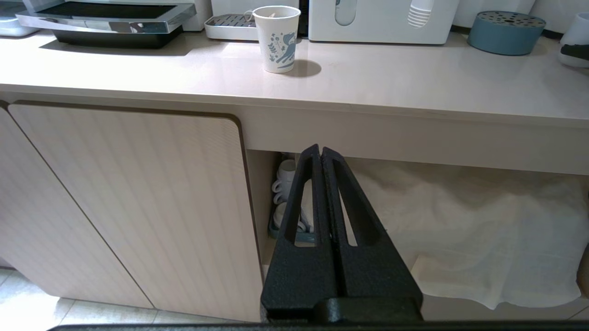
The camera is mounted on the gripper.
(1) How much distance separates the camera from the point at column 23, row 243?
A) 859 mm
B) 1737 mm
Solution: A
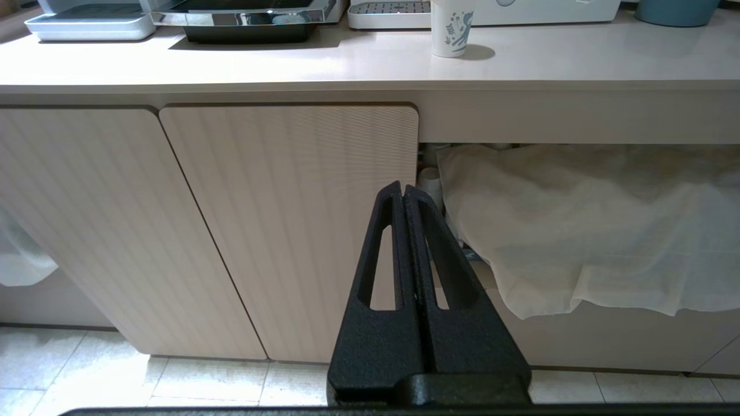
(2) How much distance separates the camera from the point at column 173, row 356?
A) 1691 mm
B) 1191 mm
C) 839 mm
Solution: B
